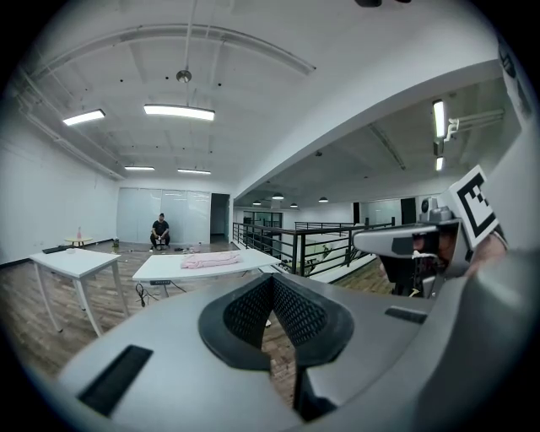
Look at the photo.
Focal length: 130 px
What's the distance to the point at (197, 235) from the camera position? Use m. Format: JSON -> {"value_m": 5.167}
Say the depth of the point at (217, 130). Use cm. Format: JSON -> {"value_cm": 305.7}
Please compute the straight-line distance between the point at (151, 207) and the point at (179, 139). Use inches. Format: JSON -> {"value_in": 124.9}
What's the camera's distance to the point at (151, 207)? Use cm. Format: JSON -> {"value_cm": 423.8}
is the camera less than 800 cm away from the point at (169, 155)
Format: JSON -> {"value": true}
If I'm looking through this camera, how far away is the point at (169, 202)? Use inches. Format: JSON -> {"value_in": 183.0}
